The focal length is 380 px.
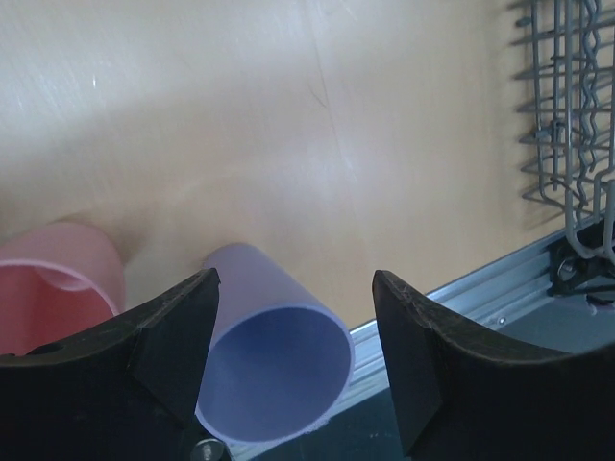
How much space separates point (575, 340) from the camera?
0.502 metres

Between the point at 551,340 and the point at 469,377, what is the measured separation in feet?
1.711

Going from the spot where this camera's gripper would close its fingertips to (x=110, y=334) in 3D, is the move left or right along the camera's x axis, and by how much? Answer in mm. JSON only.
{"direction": "left", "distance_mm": 39}

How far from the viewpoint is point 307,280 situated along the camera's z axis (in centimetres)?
33.0

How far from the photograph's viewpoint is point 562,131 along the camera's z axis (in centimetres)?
35.7

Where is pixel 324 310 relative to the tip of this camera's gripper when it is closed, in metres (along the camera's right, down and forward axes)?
(0.013, 0.022, 0.041)

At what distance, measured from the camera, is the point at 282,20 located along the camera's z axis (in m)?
0.259

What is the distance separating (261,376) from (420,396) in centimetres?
17.1

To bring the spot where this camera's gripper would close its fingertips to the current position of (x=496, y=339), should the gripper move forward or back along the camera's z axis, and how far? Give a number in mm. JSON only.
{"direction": "back", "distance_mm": 70}

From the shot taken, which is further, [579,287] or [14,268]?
[579,287]

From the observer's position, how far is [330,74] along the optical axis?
28.2 centimetres

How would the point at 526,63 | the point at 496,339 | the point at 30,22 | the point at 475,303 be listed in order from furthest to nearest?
1. the point at 475,303
2. the point at 526,63
3. the point at 30,22
4. the point at 496,339

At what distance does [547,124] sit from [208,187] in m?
0.330

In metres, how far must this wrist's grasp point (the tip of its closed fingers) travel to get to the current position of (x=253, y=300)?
0.049

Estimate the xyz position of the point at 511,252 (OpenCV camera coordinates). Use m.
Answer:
(0.220, 0.018, 0.408)

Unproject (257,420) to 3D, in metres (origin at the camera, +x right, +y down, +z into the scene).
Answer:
(-0.030, 0.103, 0.210)

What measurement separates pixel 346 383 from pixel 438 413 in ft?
0.466

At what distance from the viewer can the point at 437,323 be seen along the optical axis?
90 millimetres

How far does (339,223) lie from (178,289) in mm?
216

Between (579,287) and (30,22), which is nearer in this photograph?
(30,22)

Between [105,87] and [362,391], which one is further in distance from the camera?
[362,391]

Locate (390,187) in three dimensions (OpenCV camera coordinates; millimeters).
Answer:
(70, -42, 330)

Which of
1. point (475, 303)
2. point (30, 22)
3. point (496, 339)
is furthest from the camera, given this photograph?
point (475, 303)

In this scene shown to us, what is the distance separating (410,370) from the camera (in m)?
0.097

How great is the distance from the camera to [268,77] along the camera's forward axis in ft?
0.876

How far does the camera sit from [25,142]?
9.04 inches

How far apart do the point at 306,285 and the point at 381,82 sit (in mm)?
180
